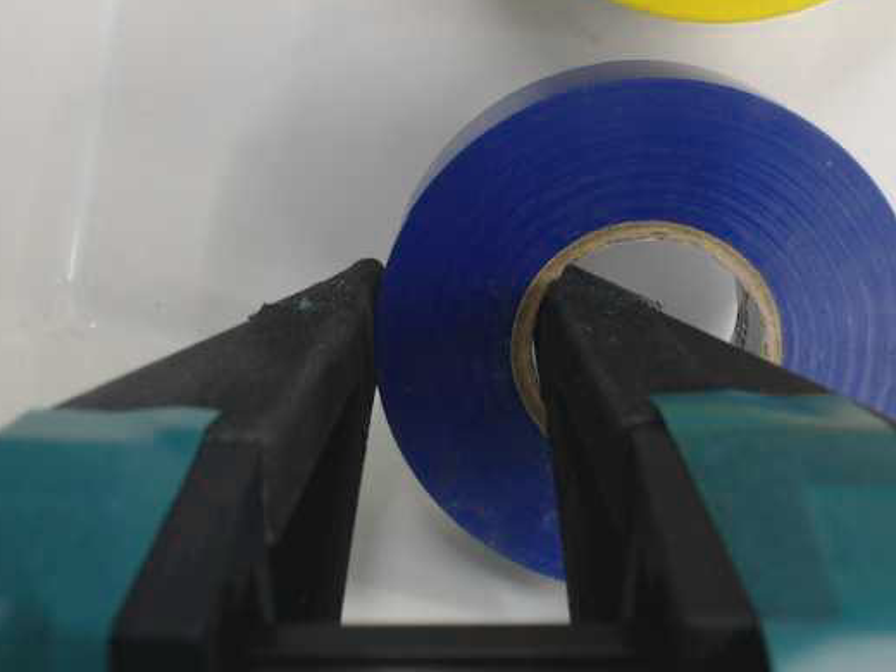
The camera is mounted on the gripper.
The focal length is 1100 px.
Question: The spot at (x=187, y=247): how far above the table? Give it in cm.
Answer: 0.0 centimeters

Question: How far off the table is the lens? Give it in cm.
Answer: 18.2 centimeters

